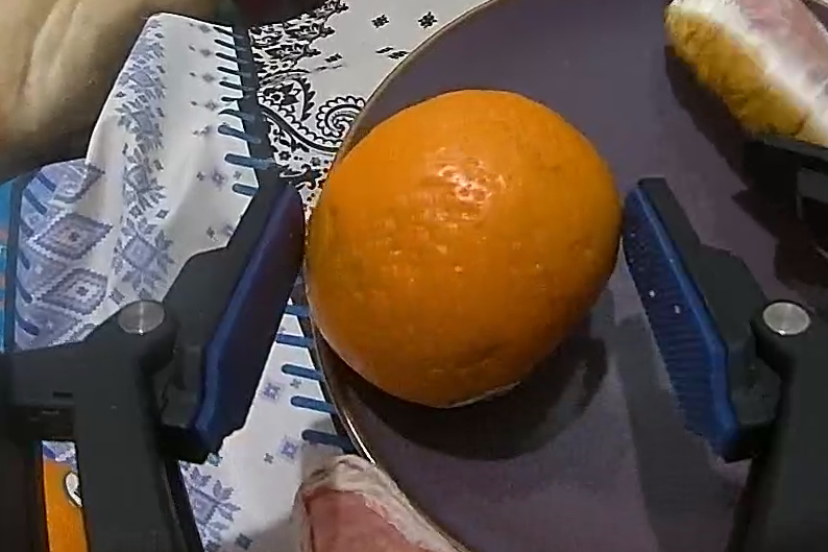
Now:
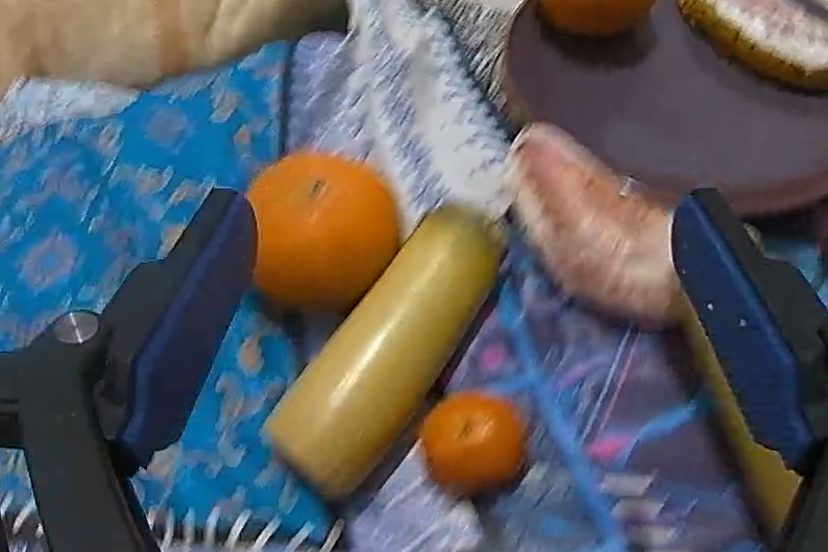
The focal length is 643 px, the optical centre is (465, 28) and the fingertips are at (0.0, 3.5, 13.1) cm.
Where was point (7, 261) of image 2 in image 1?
out of view
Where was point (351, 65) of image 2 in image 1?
[92, 232]
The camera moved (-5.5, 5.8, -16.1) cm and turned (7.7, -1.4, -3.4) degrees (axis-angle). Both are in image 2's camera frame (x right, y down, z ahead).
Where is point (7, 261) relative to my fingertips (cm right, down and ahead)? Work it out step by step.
In image 1: out of view, so can't triangulate
Depth ≈ 23.2 cm
Right of the camera ≈ -21.7 cm
Down from the camera ≈ 11.0 cm
From the fingertips = (right, down, depth) - fingertips = (-21.7, 11.0, 23.2) - (0.0, 3.5, 13.1) = (-21.7, 7.5, 10.1) cm
Is that point where the fingertips would close? no
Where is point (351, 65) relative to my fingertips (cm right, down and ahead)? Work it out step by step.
In image 1: (92, 232)
Lens distortion: too large to triangulate
Depth ≈ 31.8 cm
Right of the camera = (x - centre x) * depth / focal length = (351 - 465) * 31.8 / 643 = -5.6 cm
Down from the camera = (y - centre y) * depth / focal length = (65 - 28) * 31.8 / 643 = 1.8 cm
From the fingertips = (right, down, depth) - fingertips = (-5.6, 1.8, 31.8) - (0.0, 3.5, 13.1) = (-5.6, -1.7, 18.7) cm
Is that point where the fingertips would close? no
